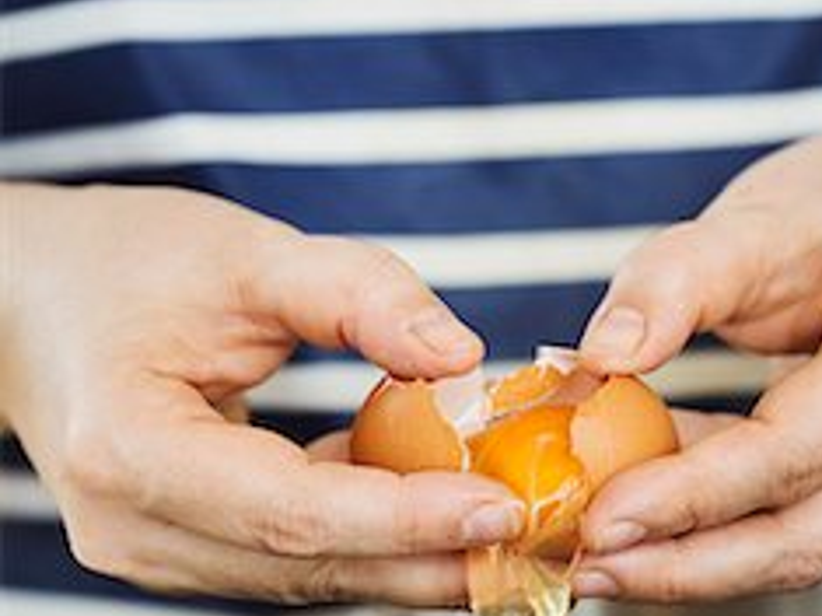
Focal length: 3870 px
To grasp the raw egg at (522, 435), the gripper must open about 1.5 inches.
Measured along its longest side, the raw egg at (522, 435) is about 2.5 inches.
The distance between the lens and the egg yolk at (533, 460) is 30.1 inches.
The camera's distance to the raw egg at (522, 435) comes out to 30.2 inches.
